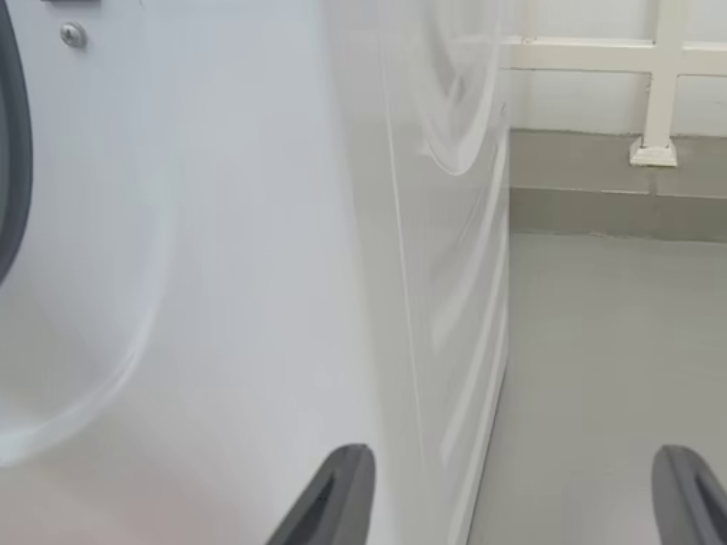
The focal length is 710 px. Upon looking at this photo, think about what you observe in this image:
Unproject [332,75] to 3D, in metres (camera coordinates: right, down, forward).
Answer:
(-0.009, -0.059, 0.224)

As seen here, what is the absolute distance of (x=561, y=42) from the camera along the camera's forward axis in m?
0.931

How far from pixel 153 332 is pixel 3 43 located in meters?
0.115

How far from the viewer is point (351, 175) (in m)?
0.242

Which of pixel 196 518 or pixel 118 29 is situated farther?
pixel 196 518

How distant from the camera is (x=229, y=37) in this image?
22.6cm

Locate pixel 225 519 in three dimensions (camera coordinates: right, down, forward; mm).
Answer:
(-70, 126, 359)

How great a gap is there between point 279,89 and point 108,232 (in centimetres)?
11.4

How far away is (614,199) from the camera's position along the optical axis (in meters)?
0.940

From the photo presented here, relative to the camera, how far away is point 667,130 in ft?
3.139

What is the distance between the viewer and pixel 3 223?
0.318 m

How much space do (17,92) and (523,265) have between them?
28.24 inches

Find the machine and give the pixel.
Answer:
(292,196)

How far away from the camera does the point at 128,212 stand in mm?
296

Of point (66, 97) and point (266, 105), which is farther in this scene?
point (66, 97)

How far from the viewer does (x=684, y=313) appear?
30.96 inches

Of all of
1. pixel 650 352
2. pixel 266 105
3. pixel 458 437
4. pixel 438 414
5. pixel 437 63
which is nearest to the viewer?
pixel 266 105

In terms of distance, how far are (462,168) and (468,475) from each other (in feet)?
0.774
